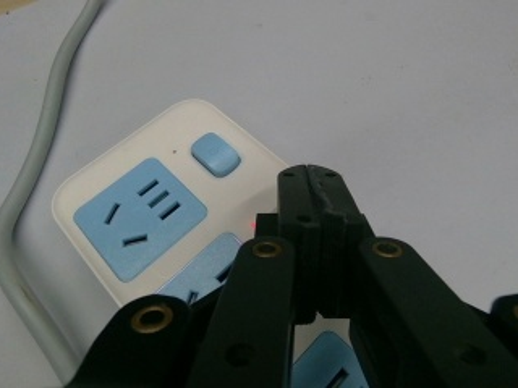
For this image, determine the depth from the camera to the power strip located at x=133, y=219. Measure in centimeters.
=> 11.6 centimeters
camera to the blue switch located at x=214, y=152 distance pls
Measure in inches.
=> 4.9 inches
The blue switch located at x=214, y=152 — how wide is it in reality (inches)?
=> 0.5 inches
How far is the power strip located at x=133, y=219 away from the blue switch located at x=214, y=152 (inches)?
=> 1.4 inches
